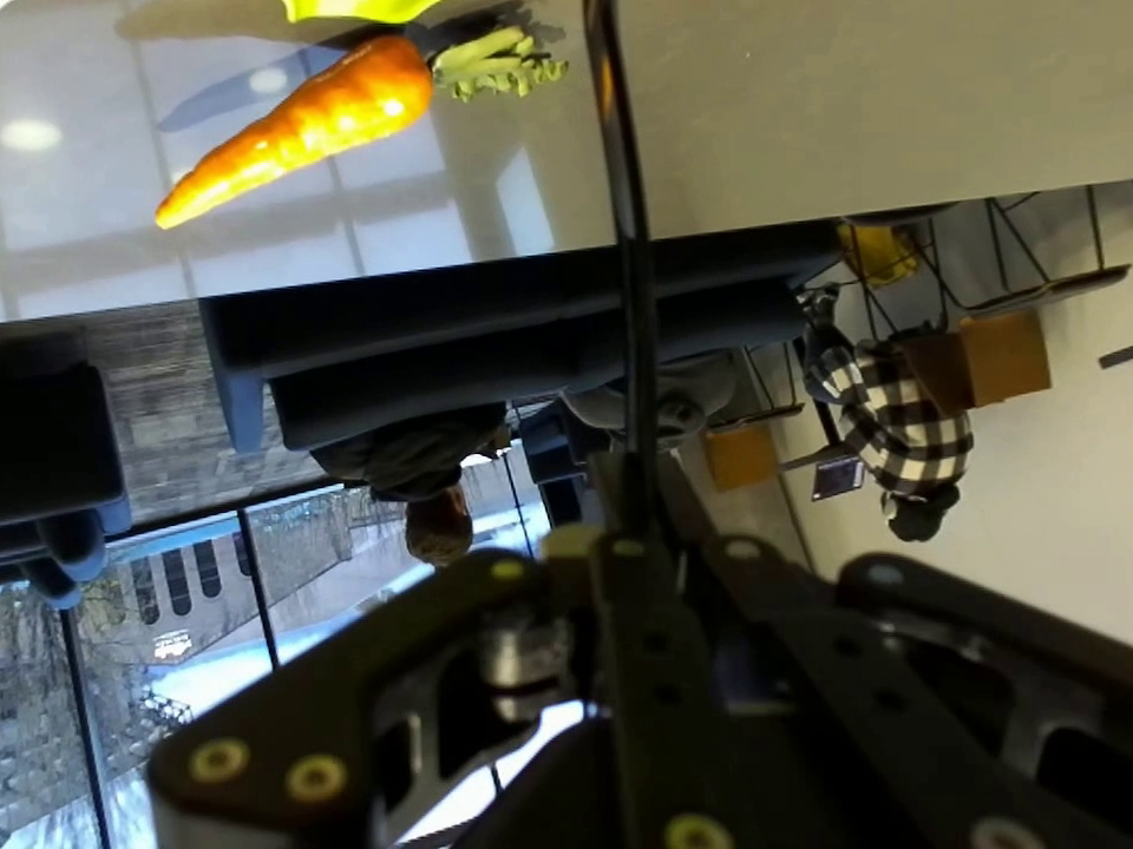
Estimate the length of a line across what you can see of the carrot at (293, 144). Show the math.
Real size ≈ 13.9 cm
Opposite edges: (165, 228), (424, 59)
Apparent size = √((424 − 165)² + (228 − 59)²) = 309 px
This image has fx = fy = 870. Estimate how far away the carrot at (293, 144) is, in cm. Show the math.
Depth = focal length × real size / apparent size = 870 × 13.9 / 309 = 39.1 cm
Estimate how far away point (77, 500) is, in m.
2.68
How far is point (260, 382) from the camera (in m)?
2.02
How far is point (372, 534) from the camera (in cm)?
669.0
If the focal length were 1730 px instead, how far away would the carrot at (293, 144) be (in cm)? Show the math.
Depth = focal length × real size / apparent size = 1730 × 13.9 / 309 = 77.8 cm
